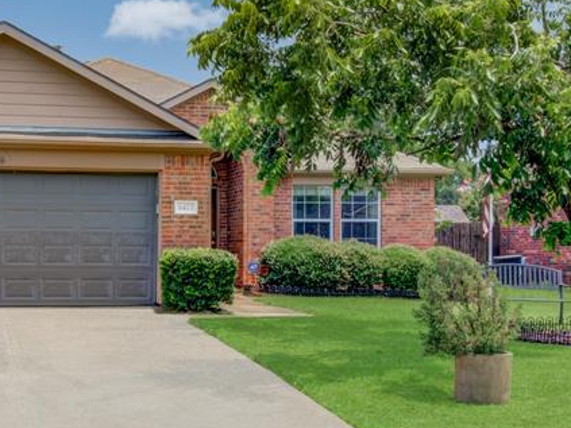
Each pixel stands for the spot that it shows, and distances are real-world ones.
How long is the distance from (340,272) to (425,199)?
15.0 ft

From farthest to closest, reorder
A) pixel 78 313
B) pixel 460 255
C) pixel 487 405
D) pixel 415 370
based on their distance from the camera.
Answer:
1. pixel 460 255
2. pixel 78 313
3. pixel 415 370
4. pixel 487 405

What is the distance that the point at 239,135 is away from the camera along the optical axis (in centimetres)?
1445

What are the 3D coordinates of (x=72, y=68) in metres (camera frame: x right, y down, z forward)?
(-3.88, -2.65, 16.30)

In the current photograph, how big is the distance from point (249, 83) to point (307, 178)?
10288mm

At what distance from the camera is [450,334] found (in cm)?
857

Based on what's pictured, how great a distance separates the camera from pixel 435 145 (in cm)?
1215

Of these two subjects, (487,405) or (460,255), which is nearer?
(487,405)

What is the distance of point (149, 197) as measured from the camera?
54.2ft

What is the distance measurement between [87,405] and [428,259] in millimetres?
12080

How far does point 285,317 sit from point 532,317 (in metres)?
3.91

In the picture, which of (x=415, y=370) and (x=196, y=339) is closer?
(x=415, y=370)

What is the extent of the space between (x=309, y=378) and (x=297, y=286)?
10380 millimetres

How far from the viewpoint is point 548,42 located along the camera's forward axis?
11783 mm

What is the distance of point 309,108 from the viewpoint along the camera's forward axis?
11910 mm

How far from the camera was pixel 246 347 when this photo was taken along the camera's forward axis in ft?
37.7

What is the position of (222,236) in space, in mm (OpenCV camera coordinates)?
(-1571, 564, 22293)

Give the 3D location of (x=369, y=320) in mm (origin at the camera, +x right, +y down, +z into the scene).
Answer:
(1330, 1723, 14890)

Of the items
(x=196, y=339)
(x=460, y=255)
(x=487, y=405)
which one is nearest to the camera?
(x=487, y=405)

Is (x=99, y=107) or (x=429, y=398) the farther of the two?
(x=99, y=107)

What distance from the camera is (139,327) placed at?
1332 centimetres

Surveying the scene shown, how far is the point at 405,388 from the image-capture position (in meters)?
9.20

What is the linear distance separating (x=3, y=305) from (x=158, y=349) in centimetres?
544
